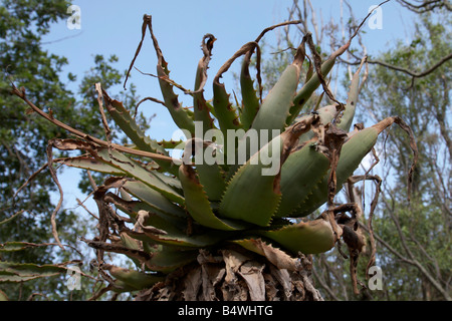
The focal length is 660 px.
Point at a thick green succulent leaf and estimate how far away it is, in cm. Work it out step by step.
Pixel: (280, 97)
Opposite edges: (267, 140), (303, 41)
Apparent span = sqrt((303 - 267)^2 + (140 - 41)^2) = 105 px
Physical span: about 37.0 cm
Depth = focal length * physical span / apparent span = 660 * 37.0 / 105 = 232.6 cm
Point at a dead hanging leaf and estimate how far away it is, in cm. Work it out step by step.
Pixel: (270, 254)
Opposite edges: (235, 241), (299, 268)
Apparent span = sqrt((299 - 235)^2 + (268 - 241)^2) = 69 px
Physical span: about 22.4 cm
Depth = focal length * physical span / apparent span = 660 * 22.4 / 69 = 214.3 cm
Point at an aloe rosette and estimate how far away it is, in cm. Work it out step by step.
Pixel: (223, 185)
Opposite edges: (99, 209), (398, 118)
Apparent span = sqrt((398 - 99)^2 + (209 - 118)^2) = 313 px
Physical span: about 108.6 cm
Depth = focal length * physical span / apparent span = 660 * 108.6 / 313 = 229.0 cm
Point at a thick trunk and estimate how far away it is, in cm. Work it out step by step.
Pixel: (234, 279)
Opposite edges: (136, 297), (310, 279)
Apparent span = sqrt((310 - 136)^2 + (297 - 279)^2) = 175 px
Physical span: about 58.5 cm
Depth = focal length * physical span / apparent span = 660 * 58.5 / 175 = 220.6 cm
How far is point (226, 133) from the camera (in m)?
2.447
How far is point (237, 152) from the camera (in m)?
2.367
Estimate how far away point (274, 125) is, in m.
2.305
